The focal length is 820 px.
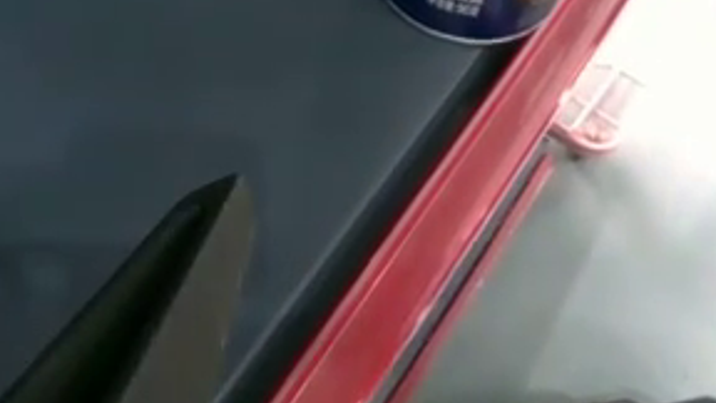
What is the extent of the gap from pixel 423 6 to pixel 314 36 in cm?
3.4

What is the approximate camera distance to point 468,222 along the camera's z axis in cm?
24.8

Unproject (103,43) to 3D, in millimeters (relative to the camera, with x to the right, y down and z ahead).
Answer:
(-68, -43, 244)

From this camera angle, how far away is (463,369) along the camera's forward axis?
113.7cm

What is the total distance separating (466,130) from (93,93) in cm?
10.3

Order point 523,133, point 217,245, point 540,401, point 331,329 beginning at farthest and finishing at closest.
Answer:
point 540,401, point 523,133, point 331,329, point 217,245

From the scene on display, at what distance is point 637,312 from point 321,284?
110.2 centimetres

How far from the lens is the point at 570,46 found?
280 mm

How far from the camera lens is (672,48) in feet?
4.689

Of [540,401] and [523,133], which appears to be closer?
[523,133]

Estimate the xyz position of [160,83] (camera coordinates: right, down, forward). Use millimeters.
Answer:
(-53, -32, 241)

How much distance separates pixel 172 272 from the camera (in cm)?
11.0

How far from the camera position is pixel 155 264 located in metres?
0.109

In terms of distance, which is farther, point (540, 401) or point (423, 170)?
point (540, 401)

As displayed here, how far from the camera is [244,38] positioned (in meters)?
0.249

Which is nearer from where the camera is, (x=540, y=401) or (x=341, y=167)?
(x=341, y=167)

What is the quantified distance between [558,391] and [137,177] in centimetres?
103.2

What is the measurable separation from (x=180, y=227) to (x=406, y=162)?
0.129m

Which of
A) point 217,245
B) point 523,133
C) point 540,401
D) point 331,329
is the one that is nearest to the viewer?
point 217,245

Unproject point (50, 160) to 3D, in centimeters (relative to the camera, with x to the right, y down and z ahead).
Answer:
(-7.7, -1.0, 22.9)

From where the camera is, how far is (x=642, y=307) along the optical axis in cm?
122.4

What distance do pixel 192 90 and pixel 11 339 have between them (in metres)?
0.079

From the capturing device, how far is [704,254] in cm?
127.2
